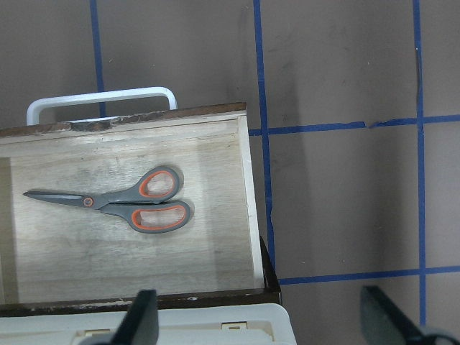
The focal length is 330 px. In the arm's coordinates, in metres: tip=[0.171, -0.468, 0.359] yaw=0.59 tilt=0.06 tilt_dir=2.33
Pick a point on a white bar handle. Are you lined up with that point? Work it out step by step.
White bar handle: pixel (108, 96)
Where the gripper would land: (244, 214)
Offset right in the picture: about -0.154 m
Offset up in the picture: about 0.142 m
Picture right, in the arm's axes = (cos(yaw), sin(yaw)) = (cos(0.59), sin(0.59)) = (0.831, 0.556)
Picture up, in the arm's axes = (-sin(yaw), cos(yaw)) = (-0.556, 0.831)
Move = offset right * picture right + offset up * picture up = -0.154 * (0.831, 0.556) + 0.142 * (-0.556, 0.831) = (-0.207, 0.032) m
Goal = tip + move = (0.171, -0.468) + (-0.207, 0.032) = (-0.036, -0.436) m
Distance to move = sqrt((-0.207)^2 + 0.032^2) = 0.209 m
Lined up (within 0.02 m)? 0.209 >= 0.02, so no
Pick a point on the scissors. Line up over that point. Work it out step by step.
Scissors: pixel (138, 204)
Where the gripper would land: (244, 214)
Offset right in the picture: about -0.129 m
Offset up in the picture: about 0.014 m
Picture right, in the arm's axes = (cos(yaw), sin(yaw)) = (cos(0.59), sin(0.59)) = (0.831, 0.556)
Picture up, in the arm's axes = (-sin(yaw), cos(yaw)) = (-0.556, 0.831)
Move = offset right * picture right + offset up * picture up = -0.129 * (0.831, 0.556) + 0.014 * (-0.556, 0.831) = (-0.115, -0.060) m
Goal = tip + move = (0.171, -0.468) + (-0.115, -0.060) = (0.056, -0.528) m
Distance to move = sqrt((-0.115)^2 + (-0.060)^2) = 0.130 m
Lined up before the move (within 0.02 m)? 0.130 >= 0.02, so no
